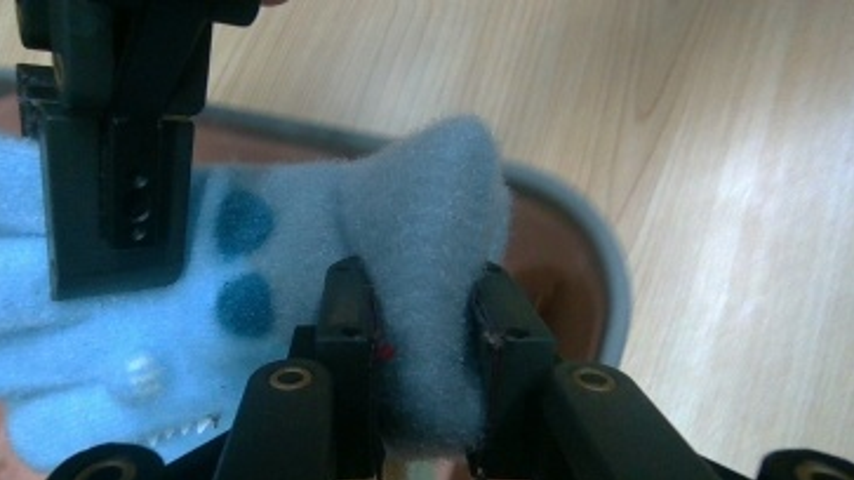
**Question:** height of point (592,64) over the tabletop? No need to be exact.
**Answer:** roughly 0.00 meters

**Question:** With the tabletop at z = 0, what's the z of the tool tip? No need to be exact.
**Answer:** roughly 0.11 meters

